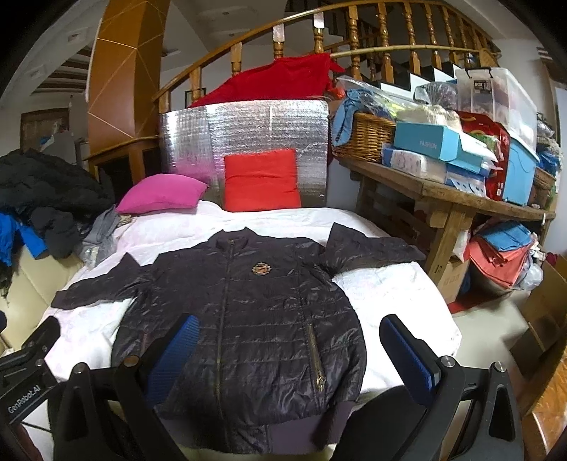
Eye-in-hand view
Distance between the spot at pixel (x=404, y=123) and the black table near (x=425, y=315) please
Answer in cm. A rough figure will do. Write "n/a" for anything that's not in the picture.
n/a
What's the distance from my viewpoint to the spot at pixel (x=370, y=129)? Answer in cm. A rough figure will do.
74 centimetres
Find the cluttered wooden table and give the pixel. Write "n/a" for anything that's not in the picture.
(x=447, y=199)
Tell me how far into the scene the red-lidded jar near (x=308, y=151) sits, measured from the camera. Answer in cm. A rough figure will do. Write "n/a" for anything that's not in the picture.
n/a
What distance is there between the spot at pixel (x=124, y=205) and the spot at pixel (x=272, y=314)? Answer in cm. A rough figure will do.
80 centimetres
